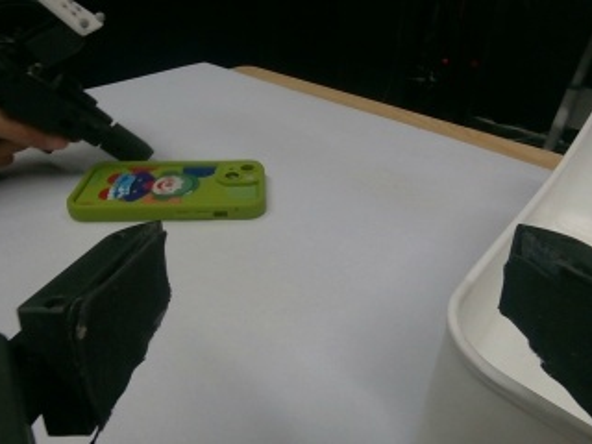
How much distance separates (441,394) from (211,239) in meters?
0.201

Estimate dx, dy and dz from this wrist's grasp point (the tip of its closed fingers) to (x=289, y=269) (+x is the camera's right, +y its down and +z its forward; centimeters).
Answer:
(-1.2, 2.5, 15.3)

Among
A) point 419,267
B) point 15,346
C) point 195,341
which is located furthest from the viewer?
point 419,267

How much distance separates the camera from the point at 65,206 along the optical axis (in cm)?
31.8

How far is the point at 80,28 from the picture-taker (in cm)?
29.6

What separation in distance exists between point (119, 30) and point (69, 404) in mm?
1237

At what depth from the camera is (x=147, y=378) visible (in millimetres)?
198

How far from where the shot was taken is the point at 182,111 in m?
0.488

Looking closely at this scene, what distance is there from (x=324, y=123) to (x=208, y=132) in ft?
0.444

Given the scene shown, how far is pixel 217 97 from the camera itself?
1.762 ft

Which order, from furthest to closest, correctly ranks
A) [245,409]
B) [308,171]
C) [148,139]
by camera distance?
1. [148,139]
2. [308,171]
3. [245,409]

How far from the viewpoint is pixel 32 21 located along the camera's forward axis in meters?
0.293

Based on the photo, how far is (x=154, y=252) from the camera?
0.278 feet

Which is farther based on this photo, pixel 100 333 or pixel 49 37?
pixel 49 37

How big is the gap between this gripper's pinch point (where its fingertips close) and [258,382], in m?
0.116

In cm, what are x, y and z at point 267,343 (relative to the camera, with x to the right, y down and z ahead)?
(-1.5, 6.5, 21.7)

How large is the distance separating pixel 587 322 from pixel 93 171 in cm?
35.3

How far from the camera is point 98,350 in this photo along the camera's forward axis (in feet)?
0.213

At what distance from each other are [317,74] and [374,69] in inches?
8.99

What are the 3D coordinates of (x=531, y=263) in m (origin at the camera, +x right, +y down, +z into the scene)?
(0.050, 0.009, 0.084)

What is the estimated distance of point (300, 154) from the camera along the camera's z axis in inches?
15.92

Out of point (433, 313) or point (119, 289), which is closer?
point (119, 289)

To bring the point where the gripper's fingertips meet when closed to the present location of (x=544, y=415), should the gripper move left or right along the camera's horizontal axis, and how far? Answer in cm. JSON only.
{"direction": "right", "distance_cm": 4.9}

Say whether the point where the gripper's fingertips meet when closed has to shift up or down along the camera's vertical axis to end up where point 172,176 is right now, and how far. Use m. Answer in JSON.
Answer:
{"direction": "up", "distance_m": 0.044}

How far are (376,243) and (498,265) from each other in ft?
0.500

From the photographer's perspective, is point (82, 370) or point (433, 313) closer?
point (82, 370)

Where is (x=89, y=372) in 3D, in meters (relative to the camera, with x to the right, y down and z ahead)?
(-0.032, 0.024, 0.062)
